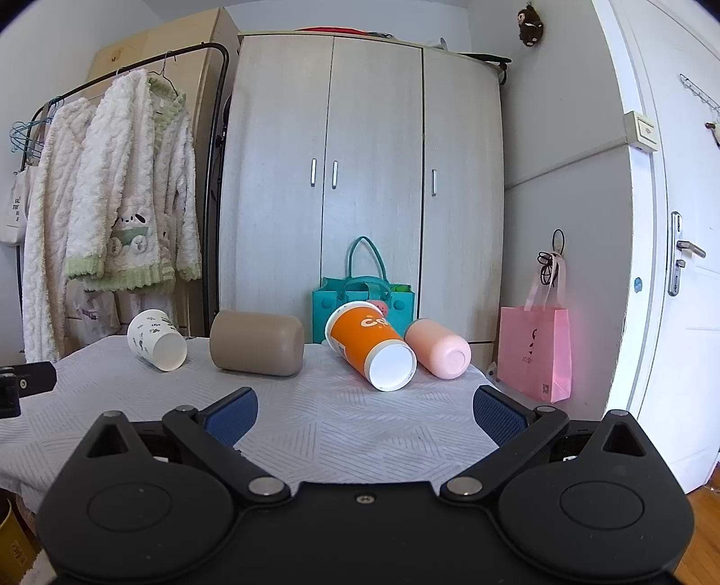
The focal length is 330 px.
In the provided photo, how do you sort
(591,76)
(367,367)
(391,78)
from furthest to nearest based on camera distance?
(391,78), (591,76), (367,367)

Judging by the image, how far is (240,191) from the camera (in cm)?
101.9

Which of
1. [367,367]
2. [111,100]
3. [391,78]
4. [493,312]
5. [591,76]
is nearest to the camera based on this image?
[367,367]

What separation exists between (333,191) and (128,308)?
37.64 inches

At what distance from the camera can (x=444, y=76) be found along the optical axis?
1052mm

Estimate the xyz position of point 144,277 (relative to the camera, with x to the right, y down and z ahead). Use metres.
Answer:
(-0.563, -0.094, 0.735)

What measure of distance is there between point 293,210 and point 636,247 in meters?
1.016

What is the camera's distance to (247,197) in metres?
1.028

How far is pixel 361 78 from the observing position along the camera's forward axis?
1006mm

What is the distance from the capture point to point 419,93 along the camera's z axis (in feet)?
3.457

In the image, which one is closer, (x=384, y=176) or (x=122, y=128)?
(x=122, y=128)

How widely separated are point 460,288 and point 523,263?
26.0cm

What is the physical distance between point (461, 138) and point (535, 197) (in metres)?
0.360

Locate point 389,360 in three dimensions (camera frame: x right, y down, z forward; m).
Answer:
(0.030, 0.051, 0.365)

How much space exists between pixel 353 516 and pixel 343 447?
0.218 m

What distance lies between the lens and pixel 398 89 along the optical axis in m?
1.037

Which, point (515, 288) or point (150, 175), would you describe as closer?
point (150, 175)

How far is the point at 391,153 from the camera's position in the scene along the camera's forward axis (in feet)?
3.553

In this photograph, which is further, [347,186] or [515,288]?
[515,288]

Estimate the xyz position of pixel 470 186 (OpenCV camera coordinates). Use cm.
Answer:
(40.9, -48.0, 115.4)

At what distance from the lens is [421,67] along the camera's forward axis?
103.0cm

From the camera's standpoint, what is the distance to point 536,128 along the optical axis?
3.136ft

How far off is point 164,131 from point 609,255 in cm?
128.8
